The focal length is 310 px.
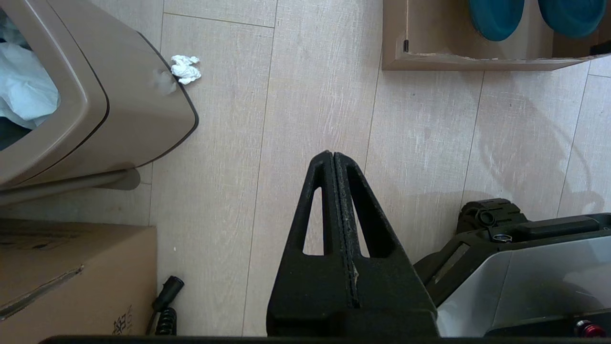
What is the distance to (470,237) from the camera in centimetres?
42.3

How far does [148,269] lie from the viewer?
1.960ft

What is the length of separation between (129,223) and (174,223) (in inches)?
3.59

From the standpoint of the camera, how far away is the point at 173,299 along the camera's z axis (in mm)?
645

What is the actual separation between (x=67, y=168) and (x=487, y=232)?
536 millimetres

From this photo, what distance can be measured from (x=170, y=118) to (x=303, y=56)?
0.275 m

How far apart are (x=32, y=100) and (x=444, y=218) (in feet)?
2.224

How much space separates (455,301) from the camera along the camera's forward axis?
1.226ft

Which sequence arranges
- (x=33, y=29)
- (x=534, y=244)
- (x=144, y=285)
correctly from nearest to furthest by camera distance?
(x=33, y=29) → (x=534, y=244) → (x=144, y=285)

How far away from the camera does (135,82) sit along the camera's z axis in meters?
0.387

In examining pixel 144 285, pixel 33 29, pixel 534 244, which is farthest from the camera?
pixel 144 285

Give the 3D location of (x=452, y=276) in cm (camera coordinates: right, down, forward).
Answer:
(18.6, 12.6, 39.0)

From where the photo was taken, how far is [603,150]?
2.048 ft

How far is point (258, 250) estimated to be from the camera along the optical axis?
2.092 feet

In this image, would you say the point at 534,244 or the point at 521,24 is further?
the point at 521,24

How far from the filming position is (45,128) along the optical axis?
11.23 inches

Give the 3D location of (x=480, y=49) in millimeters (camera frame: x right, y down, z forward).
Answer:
(338, -244, 592)

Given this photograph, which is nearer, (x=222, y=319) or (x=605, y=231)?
(x=605, y=231)

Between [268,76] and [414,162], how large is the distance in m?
0.335

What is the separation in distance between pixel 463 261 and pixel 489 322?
3.07 inches

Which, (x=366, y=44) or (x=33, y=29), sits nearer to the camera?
(x=33, y=29)

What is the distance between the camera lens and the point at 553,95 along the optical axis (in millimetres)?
609

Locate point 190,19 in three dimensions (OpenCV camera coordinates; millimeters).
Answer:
(-214, -295, 578)
